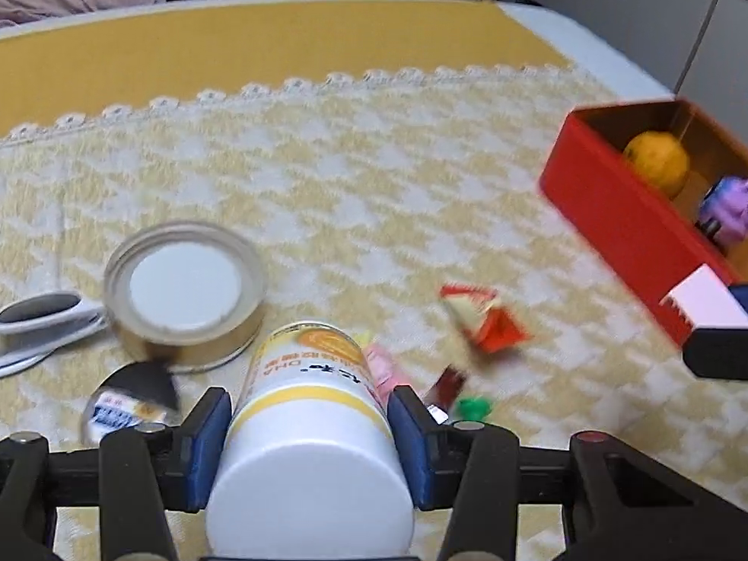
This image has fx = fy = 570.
Q: To touch the purple toy and then the round gold lid, should the gripper travel to the right or left?
A: left
Q: If this image were projected onto a see-through screen, is the round gold lid on the right or left for viewers on the projector's side?
A: left
Q: If I flick the purple toy sideways toward whichever left-or-right border of the image is closest, does it go left or right?
A: right
